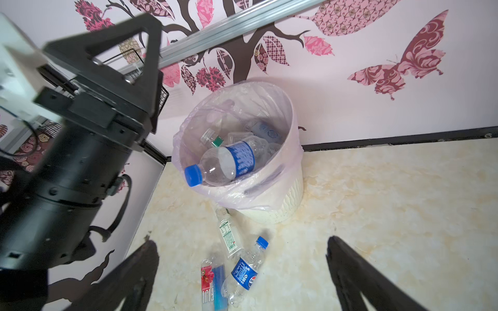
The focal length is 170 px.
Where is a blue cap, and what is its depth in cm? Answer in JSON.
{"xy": [192, 171], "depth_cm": 30.2}
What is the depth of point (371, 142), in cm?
54.4
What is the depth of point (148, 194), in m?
0.831
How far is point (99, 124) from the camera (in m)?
0.130
